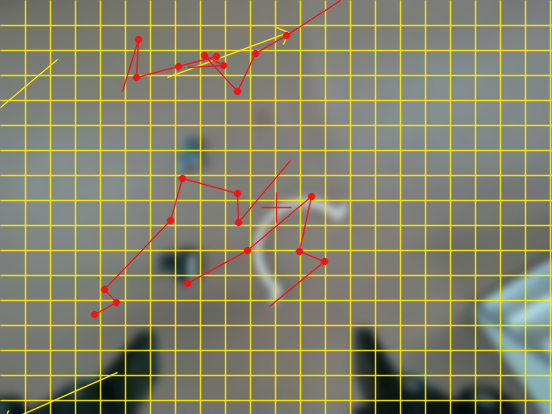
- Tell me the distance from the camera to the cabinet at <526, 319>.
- About 462 millimetres
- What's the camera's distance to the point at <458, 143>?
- About 525 millimetres
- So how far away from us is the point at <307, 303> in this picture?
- About 559 millimetres
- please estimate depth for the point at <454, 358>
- About 556 millimetres
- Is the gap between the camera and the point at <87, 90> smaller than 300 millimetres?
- Nope
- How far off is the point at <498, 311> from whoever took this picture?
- About 524 millimetres
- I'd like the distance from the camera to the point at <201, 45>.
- About 528 millimetres
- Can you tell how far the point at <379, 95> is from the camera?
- About 523 millimetres
